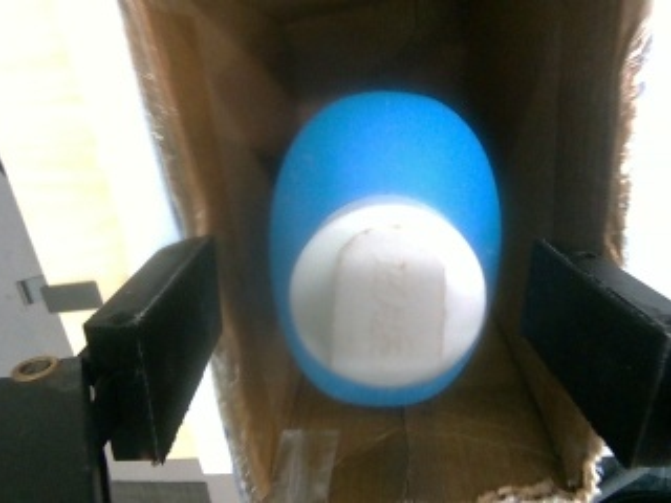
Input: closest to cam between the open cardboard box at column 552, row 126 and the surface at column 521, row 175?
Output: The open cardboard box at column 552, row 126.
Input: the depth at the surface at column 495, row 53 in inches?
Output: About 7.3 inches.
